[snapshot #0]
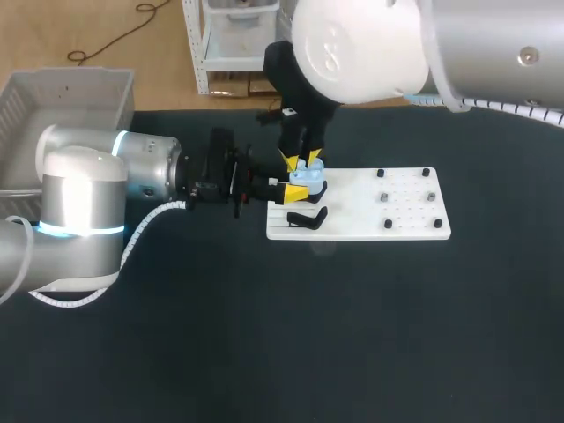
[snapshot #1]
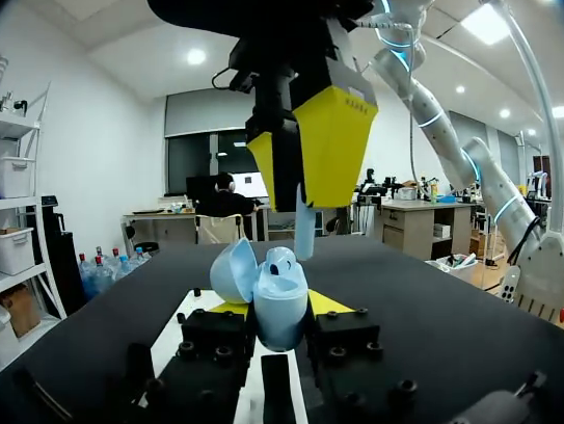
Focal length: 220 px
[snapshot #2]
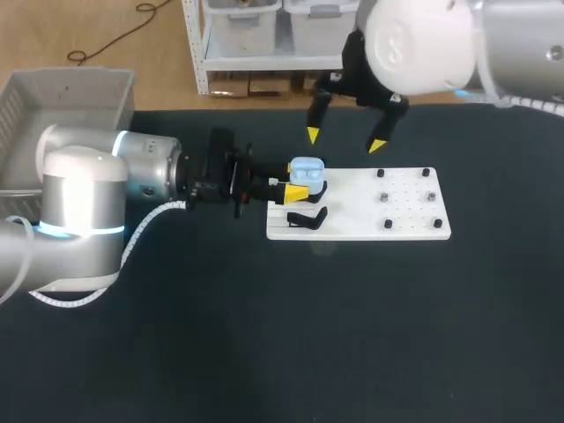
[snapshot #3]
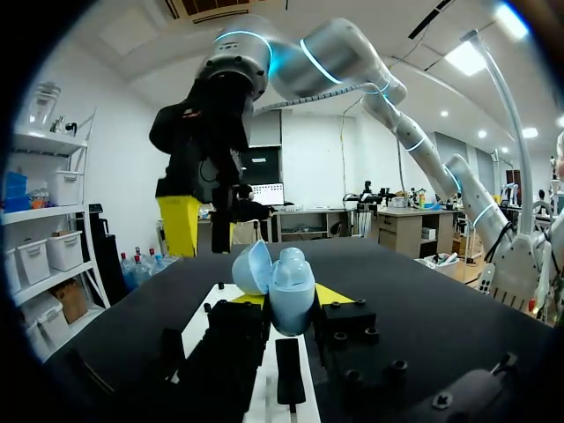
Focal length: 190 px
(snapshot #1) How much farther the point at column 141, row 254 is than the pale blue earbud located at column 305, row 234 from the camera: 150 cm.
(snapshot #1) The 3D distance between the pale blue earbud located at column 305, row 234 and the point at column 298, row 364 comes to 17 cm.
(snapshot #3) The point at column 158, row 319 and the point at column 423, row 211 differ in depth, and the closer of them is the point at column 158, row 319.
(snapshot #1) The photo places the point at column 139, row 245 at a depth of 194 cm.
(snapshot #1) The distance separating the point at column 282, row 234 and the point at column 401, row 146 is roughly 209 cm.
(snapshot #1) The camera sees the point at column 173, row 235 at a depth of 256 cm.
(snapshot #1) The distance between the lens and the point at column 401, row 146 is 269 cm.
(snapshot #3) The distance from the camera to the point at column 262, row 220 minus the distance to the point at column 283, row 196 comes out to -65 cm.
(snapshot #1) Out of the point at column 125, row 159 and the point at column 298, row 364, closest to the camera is the point at column 298, row 364.
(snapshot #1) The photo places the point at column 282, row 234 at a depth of 260 cm.
